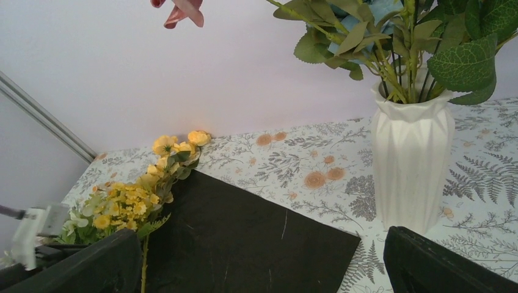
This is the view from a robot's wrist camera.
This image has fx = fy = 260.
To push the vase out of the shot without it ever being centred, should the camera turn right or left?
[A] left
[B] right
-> A
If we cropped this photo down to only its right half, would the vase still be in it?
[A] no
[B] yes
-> B
